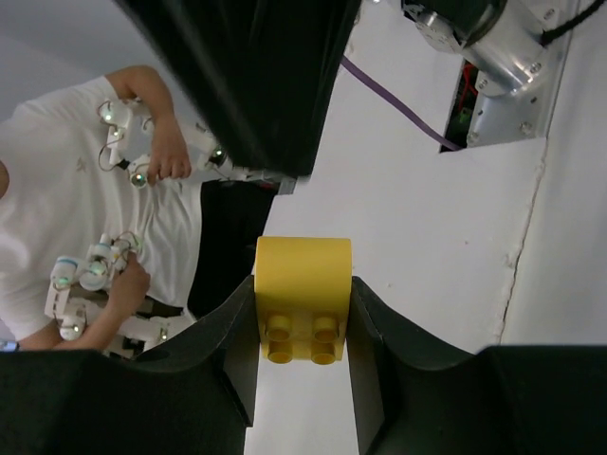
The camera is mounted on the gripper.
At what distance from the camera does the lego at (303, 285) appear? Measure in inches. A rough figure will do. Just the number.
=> 5
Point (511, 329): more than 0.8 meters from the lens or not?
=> No.
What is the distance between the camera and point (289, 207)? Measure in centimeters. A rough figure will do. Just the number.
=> 78
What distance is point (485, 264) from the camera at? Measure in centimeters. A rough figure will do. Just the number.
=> 36
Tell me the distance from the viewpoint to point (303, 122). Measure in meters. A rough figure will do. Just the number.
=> 0.10
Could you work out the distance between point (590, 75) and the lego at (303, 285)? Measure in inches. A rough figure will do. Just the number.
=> 14
